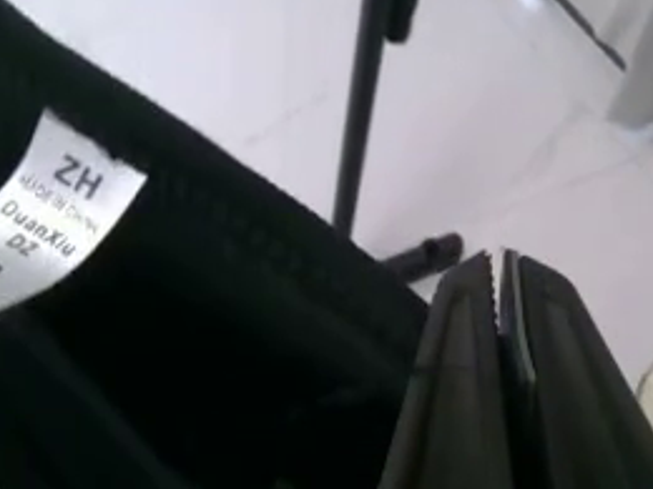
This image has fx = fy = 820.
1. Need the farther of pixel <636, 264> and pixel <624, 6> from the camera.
pixel <624, 6>
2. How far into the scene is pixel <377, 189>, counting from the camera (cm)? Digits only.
117.3
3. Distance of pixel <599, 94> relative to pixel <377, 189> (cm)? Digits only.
43.0
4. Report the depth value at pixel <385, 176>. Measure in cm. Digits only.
118.6
